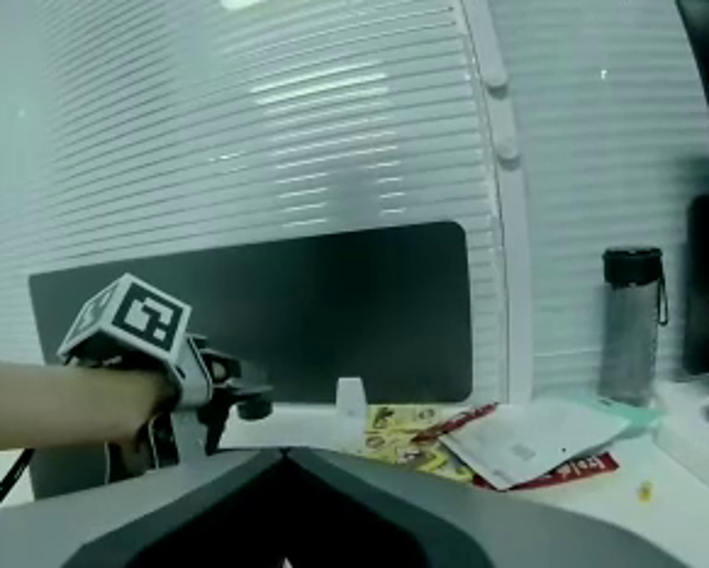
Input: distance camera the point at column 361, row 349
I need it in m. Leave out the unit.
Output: 0.485
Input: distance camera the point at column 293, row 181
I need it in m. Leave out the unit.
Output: 0.497
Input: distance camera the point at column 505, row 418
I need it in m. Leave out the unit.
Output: 0.440
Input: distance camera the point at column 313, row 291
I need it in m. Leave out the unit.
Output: 0.480
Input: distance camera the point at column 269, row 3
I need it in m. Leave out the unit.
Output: 0.463
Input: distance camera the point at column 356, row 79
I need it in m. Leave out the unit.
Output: 0.465
